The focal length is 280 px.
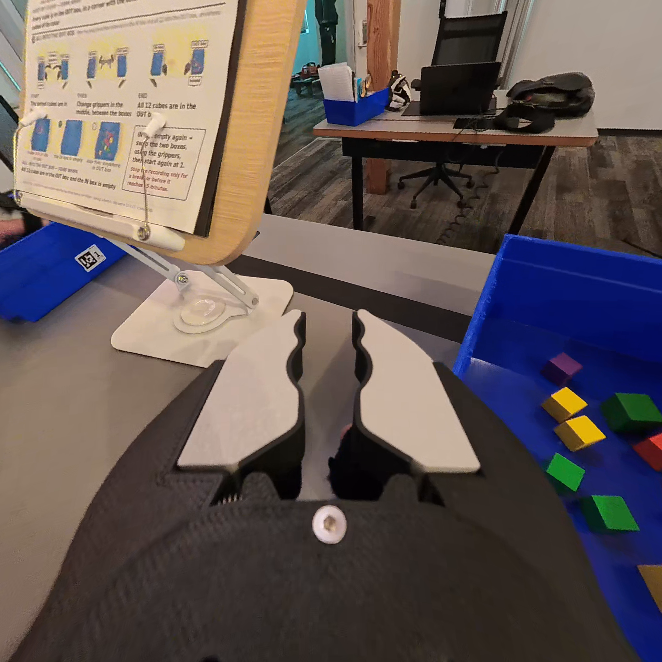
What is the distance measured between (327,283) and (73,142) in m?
0.305

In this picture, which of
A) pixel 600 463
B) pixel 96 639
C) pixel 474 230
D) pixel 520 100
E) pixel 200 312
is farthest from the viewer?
pixel 474 230

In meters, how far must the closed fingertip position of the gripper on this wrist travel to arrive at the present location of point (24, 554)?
0.333

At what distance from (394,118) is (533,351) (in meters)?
1.566

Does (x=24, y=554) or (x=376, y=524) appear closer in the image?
(x=376, y=524)

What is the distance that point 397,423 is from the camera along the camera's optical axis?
73mm

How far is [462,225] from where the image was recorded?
7.288 ft

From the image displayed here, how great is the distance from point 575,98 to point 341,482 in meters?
1.770

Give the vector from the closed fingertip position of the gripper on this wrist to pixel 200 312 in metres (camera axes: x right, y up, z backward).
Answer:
(-0.181, 0.017, -0.242)

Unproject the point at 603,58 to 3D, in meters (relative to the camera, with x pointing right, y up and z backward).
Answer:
(2.642, 2.642, -2.689)

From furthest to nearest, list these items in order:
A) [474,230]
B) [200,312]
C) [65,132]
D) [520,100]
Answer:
[474,230]
[520,100]
[200,312]
[65,132]

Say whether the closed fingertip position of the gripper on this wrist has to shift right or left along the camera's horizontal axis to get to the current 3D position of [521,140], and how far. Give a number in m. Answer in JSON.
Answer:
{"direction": "right", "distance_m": 0.759}

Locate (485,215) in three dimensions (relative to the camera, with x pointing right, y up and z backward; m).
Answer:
(1.271, 0.946, -2.278)

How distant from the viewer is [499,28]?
1.938m

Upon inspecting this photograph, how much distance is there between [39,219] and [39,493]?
0.441m

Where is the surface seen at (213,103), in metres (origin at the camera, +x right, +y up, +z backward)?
(-0.082, 0.160, -0.195)

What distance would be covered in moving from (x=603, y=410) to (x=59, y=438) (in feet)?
1.789

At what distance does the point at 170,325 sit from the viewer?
0.389 m

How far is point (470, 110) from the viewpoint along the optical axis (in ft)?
4.276

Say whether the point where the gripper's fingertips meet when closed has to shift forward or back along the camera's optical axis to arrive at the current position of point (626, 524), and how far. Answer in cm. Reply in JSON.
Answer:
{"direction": "forward", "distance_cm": 4.6}

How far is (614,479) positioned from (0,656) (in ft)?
1.550

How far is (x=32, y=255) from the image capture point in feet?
1.316

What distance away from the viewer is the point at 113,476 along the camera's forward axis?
6.0 cm

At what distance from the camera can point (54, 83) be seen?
269 millimetres

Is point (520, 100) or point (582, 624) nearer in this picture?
point (582, 624)

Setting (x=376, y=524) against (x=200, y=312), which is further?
(x=200, y=312)

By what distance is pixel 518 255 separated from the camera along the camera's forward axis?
28.4 cm
